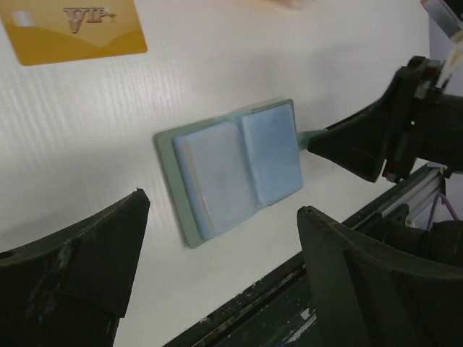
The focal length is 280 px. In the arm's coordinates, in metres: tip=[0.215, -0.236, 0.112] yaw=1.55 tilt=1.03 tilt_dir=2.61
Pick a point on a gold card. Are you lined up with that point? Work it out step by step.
Gold card: pixel (48, 30)
Going straight down, the gripper lands at: (148, 197)
Error right in the picture ≈ -0.066 m
Error up in the picture ≈ 0.112 m
Picture right, in the arm's axes = (cos(yaw), sin(yaw)) = (cos(1.55), sin(1.55)) = (0.021, 1.000)
Picture up, in the arm's axes = (-sin(yaw), cos(yaw)) = (-1.000, 0.021)
Move = error right × picture right + error up × picture up = -0.066 × (0.021, 1.000) + 0.112 × (-1.000, 0.021) = (-0.113, -0.064) m
Target = tip + move = (0.215, -0.236) + (-0.113, -0.064) = (0.102, -0.300) m
Distance to move = √((-0.113)² + (-0.064)²) = 0.130 m
Lined up (within 0.02 m)? 0.130 ≥ 0.02, so no
